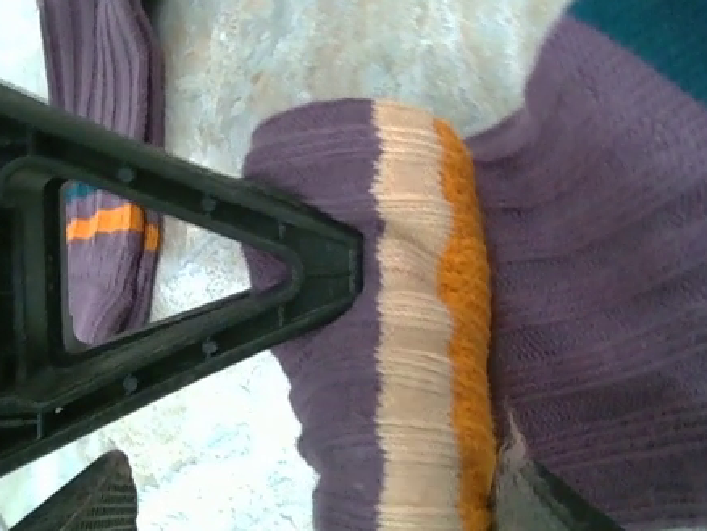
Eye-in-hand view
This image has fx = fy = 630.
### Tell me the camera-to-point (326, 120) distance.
~119 mm.

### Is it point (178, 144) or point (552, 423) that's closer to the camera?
Point (552, 423).

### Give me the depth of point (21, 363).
~100 mm.

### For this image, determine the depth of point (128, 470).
~91 mm.

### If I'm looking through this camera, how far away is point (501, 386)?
~118 mm.

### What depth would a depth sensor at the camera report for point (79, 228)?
~259 mm.

